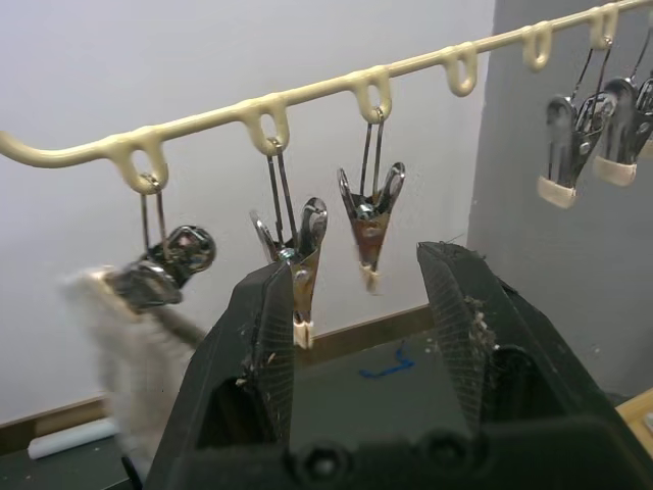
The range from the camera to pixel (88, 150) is 15 cm.
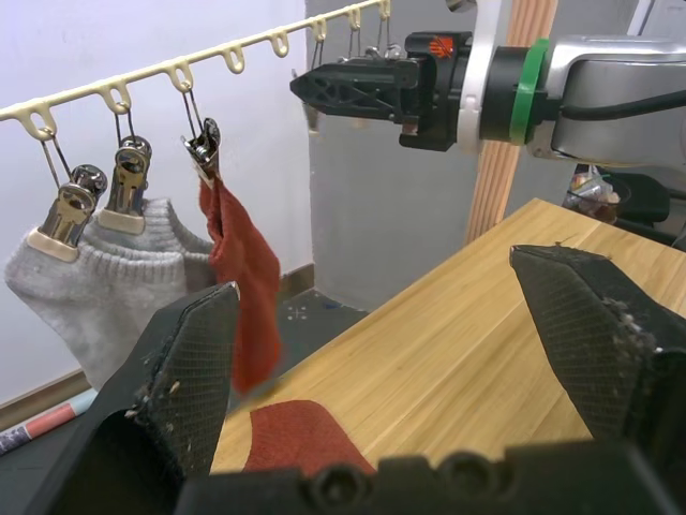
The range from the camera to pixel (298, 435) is 34 cm.
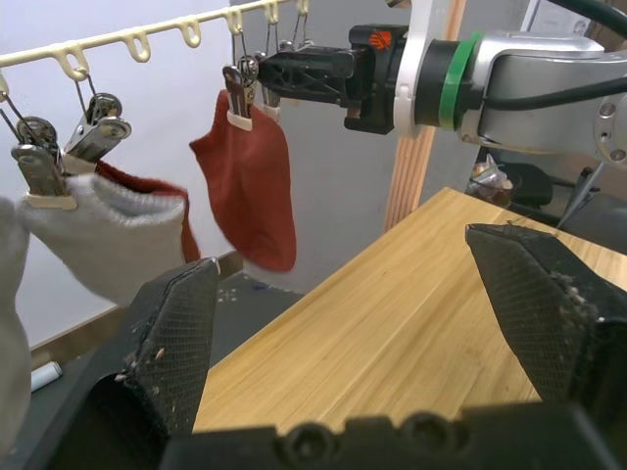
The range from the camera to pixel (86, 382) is 6 cm.
